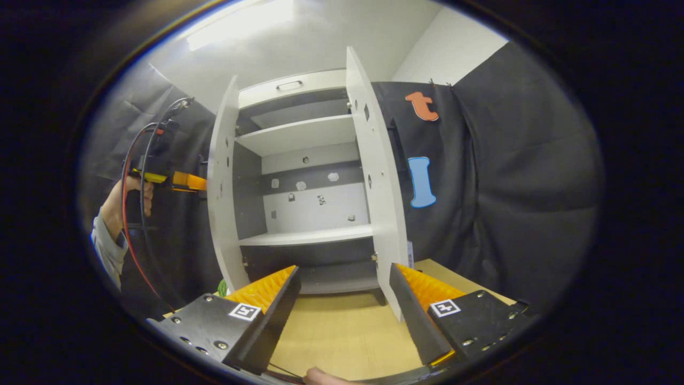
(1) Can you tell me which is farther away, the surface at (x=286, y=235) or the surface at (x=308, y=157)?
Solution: surface at (x=308, y=157)
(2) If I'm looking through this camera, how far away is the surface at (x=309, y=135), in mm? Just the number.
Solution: 698
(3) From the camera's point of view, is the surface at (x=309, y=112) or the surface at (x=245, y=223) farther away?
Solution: surface at (x=309, y=112)
